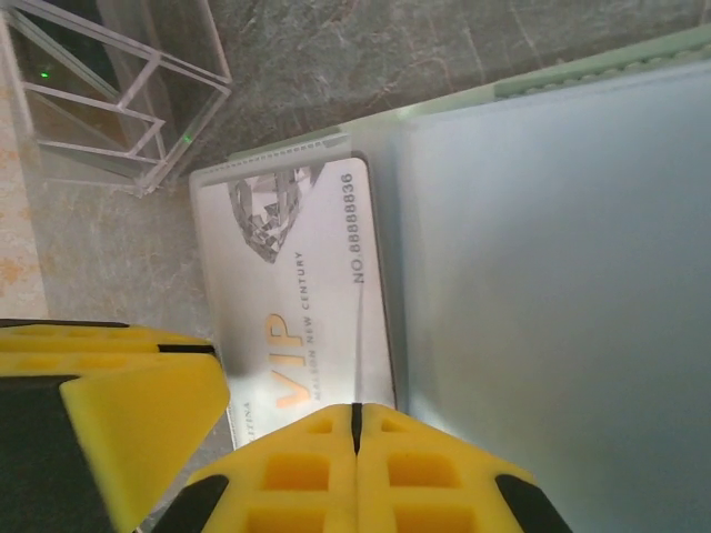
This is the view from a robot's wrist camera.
How far is it from the surface at (688, 423) over to the surface at (628, 431) in millimetres? Answer in JSON.
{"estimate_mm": 9}
Distance of the surface at (404, 374) relative to the surface at (324, 56) in millimetres? Answer in JSON.
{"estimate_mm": 84}
Am I right that the surface at (324, 56) is closer to the camera than the surface at (399, 430), or not? Answer in JSON.
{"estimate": false}
What distance separates the surface at (349, 238) from the camera in millimetres? Answer in JSON.
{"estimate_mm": 95}
Which is closer to the camera if you compare the surface at (688, 423) and the surface at (404, 374)? Answer in JSON.
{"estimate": "surface at (688, 423)"}
What is the direct line distance between the surface at (349, 238) and the surface at (399, 430) in millimetres? Answer in JSON.
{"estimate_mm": 40}
I want to know how far the surface at (628, 431) is from the camera. I need it in millimetres. Answer in JSON.
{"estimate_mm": 77}
